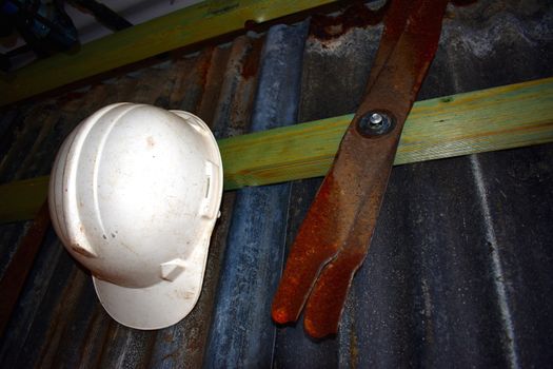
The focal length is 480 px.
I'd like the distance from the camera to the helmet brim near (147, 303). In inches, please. The helmet brim near (147, 303) sits about 23.8in away.
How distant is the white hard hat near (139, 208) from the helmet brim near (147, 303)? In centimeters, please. 13.8cm
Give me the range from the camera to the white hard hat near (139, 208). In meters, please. Around 0.542m.
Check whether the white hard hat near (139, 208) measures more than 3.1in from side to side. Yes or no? yes
